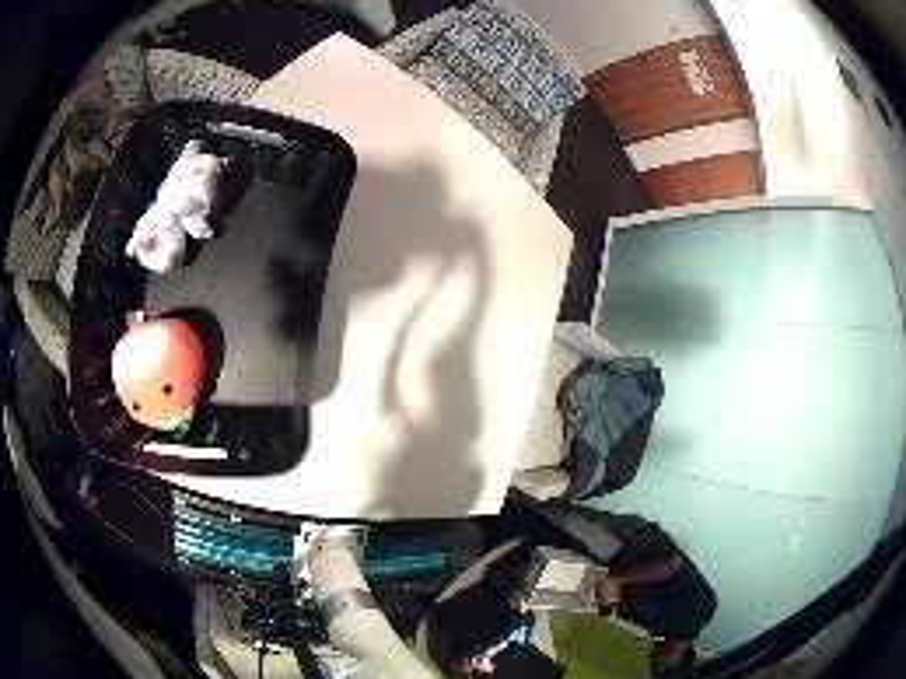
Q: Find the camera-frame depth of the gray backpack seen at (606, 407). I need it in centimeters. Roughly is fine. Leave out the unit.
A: 136
